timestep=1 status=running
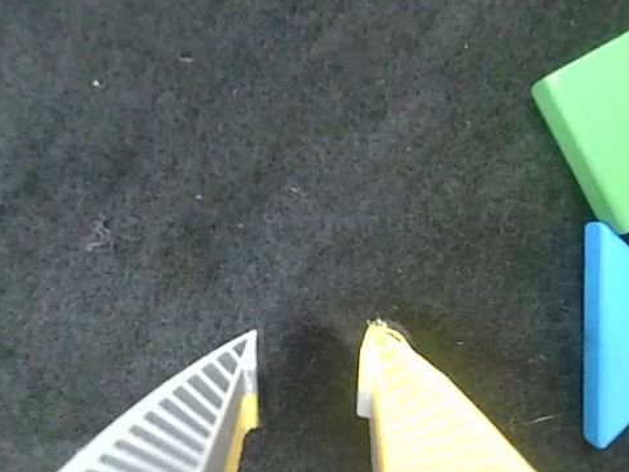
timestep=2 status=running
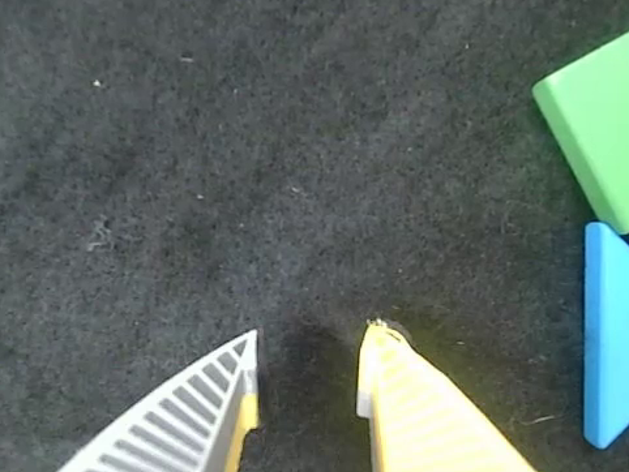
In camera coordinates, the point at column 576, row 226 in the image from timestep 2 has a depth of 12.8 cm.
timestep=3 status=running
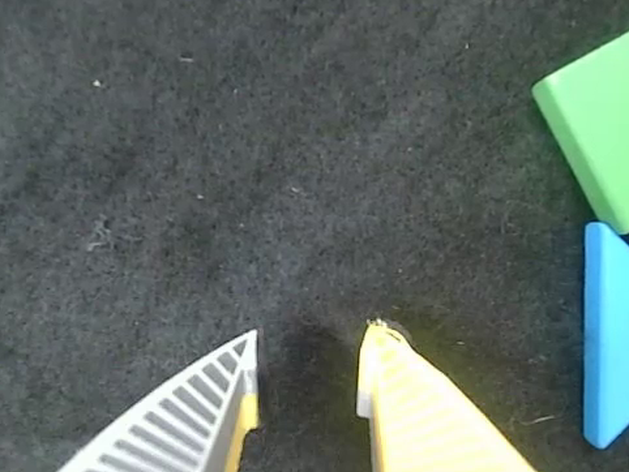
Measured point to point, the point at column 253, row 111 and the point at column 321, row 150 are 1.7 cm apart.
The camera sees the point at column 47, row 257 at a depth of 13.1 cm.
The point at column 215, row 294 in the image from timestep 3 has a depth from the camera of 13.1 cm.
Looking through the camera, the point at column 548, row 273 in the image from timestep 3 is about 12.9 cm away.
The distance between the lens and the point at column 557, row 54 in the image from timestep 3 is 12.6 cm.
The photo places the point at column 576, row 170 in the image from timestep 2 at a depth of 12.3 cm.
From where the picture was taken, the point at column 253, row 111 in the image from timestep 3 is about 12.8 cm away.
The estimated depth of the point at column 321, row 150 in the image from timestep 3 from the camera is 12.8 cm.
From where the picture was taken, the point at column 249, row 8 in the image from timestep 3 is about 12.7 cm away.
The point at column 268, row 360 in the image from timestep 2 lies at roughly 13.2 cm from the camera.
